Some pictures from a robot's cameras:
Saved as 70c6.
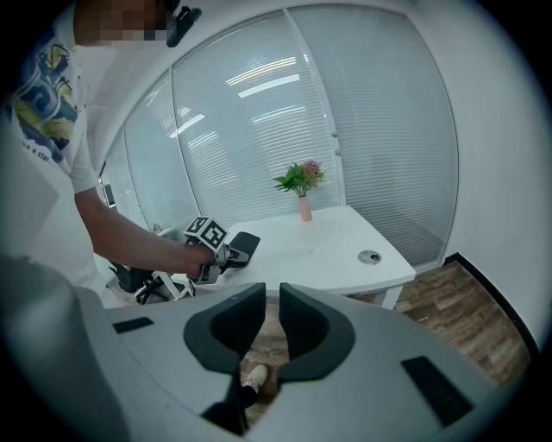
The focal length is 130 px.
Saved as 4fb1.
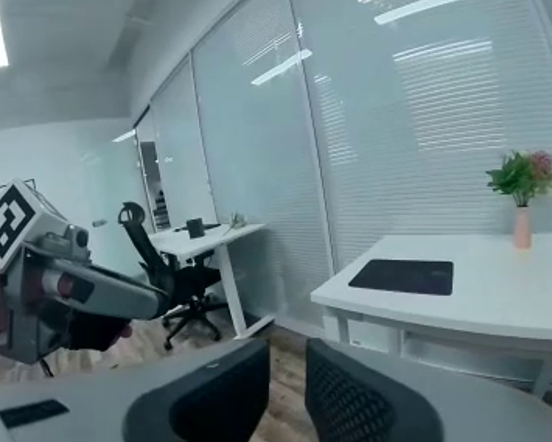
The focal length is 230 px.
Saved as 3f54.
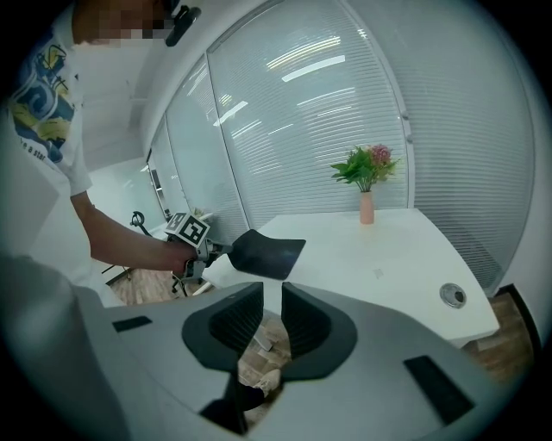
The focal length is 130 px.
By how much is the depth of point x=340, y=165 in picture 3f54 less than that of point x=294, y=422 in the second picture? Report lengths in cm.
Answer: 47.0 centimetres
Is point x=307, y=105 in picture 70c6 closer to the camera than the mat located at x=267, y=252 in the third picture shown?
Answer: No
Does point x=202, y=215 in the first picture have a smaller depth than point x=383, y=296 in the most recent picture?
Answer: No
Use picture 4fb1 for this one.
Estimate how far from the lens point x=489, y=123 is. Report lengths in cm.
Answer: Around 65.0 centimetres
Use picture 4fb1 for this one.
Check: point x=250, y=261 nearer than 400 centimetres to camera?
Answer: Yes
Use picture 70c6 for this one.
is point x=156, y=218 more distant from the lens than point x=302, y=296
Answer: Yes
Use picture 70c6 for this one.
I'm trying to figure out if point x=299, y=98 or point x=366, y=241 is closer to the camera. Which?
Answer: Point x=366, y=241
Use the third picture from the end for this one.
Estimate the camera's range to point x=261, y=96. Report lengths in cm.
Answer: Around 66.3 centimetres
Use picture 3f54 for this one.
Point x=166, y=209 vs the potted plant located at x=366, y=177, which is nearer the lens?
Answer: The potted plant located at x=366, y=177
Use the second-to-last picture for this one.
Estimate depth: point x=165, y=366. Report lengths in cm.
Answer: Around 7.5 centimetres
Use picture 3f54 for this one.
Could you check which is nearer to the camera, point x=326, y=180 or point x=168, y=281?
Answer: Point x=326, y=180
